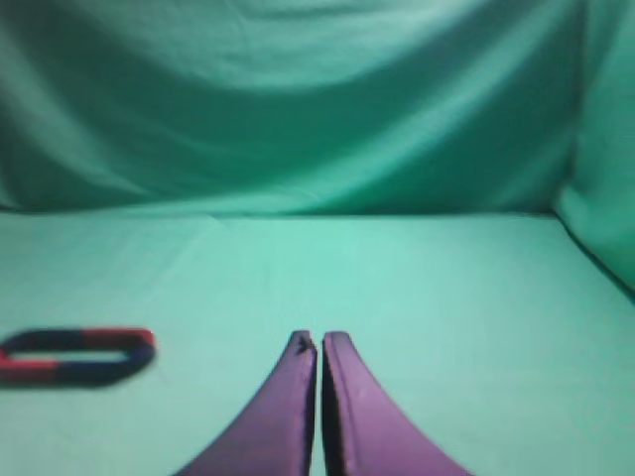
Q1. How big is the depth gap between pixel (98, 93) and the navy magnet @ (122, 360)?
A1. Compared with the navy magnet @ (122, 360), pixel (98, 93) is farther from the lens by 7.1 inches.

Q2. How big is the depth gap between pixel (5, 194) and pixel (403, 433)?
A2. Compared with pixel (403, 433), pixel (5, 194) is farther from the lens by 23.3 inches.

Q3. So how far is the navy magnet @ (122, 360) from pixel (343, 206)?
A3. A straight line from the navy magnet @ (122, 360) to pixel (343, 206) would be 13.7 inches long.

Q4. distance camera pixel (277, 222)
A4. The distance between the camera and pixel (277, 222) comes out to 25.0 inches.

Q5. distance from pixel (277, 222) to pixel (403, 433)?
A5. Pixel (403, 433) lies at a distance from pixel (277, 222) of about 22.3 inches.

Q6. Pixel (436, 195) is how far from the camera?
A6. Judging by eye, pixel (436, 195) is 26.0 inches from the camera.

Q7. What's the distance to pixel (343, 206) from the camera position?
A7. From the lens, pixel (343, 206) is about 26.3 inches away.

